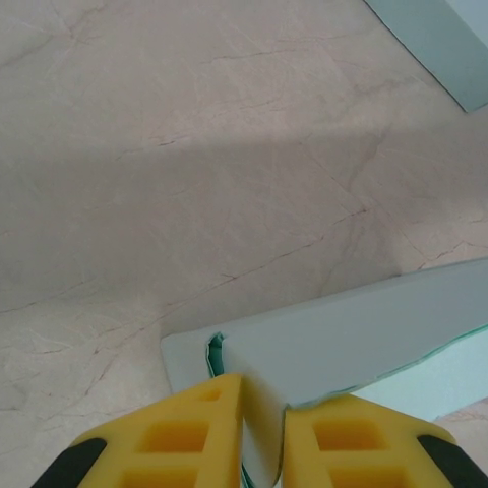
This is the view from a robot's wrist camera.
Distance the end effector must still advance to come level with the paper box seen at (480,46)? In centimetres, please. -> Approx. 21.9 centimetres.
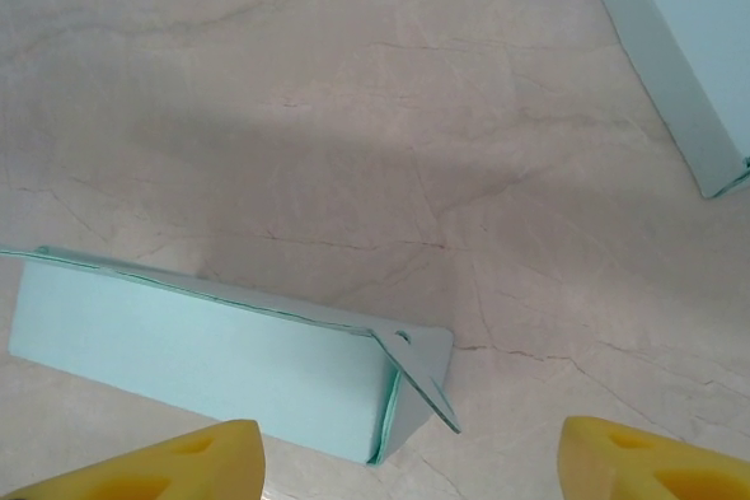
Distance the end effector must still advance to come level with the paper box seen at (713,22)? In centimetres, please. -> Approx. 16.4 centimetres.
